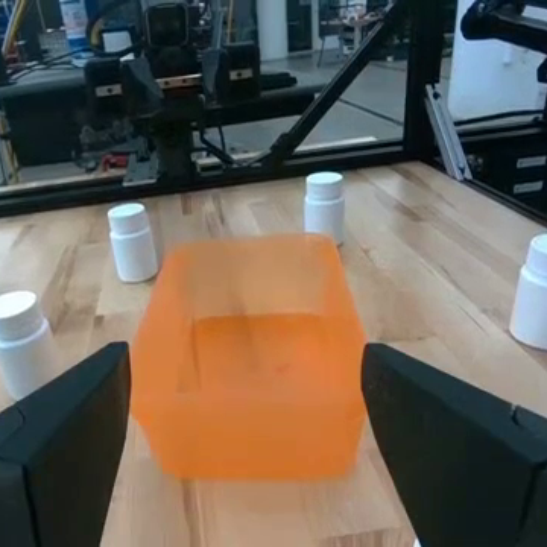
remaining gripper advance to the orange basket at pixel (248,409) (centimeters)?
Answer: 11.1
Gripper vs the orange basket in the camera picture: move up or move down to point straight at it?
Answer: down
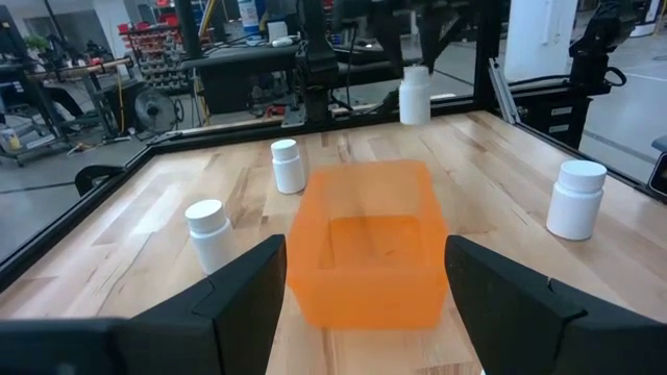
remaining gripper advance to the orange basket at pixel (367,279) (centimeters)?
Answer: 11.1
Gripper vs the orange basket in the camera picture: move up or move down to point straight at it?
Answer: down
